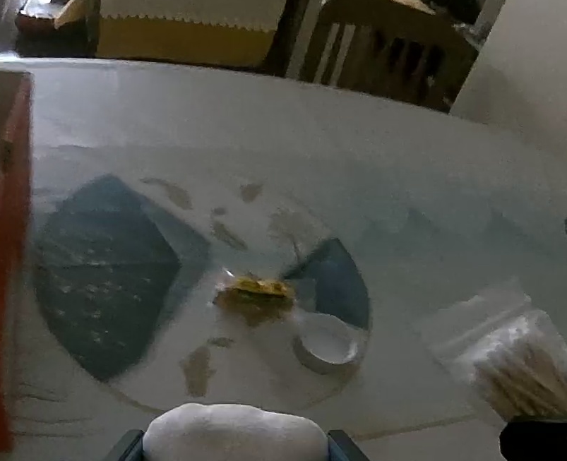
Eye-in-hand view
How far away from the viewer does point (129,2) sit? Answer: The depth is 1.698 m.
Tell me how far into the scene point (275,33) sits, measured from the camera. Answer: About 1.963 m.
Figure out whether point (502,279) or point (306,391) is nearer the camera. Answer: Point (306,391) is in front.
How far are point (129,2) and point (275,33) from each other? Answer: The distance is about 0.573 m.
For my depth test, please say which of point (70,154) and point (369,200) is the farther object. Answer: Farther: point (369,200)
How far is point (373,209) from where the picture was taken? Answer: Roughly 0.502 m.
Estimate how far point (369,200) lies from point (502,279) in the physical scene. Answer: 0.154 m
